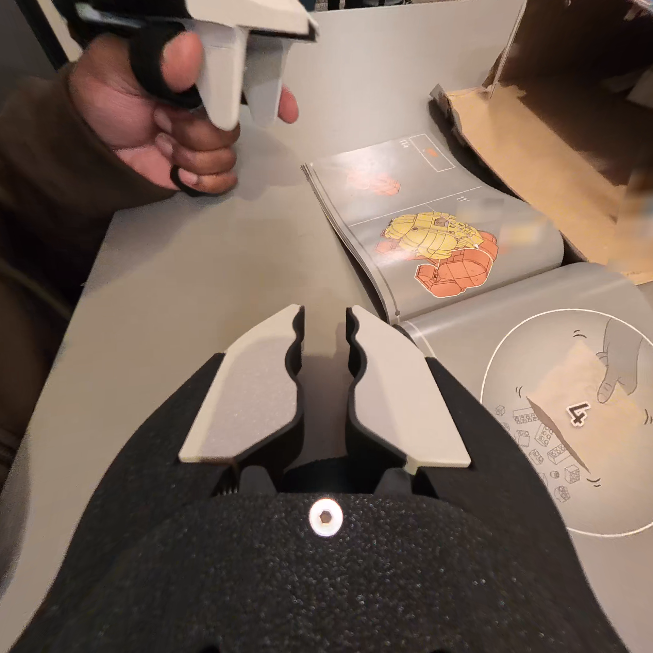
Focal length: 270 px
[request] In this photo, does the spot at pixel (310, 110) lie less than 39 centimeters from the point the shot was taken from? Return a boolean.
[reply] True
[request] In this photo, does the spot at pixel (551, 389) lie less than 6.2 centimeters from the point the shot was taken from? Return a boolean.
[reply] False
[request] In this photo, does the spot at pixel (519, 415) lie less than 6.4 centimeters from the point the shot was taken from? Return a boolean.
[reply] False
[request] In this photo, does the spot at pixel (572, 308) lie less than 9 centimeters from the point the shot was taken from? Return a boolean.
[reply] False
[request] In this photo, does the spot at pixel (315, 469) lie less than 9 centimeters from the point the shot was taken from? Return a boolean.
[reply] False
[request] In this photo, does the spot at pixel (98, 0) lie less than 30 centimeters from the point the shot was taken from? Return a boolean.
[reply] True
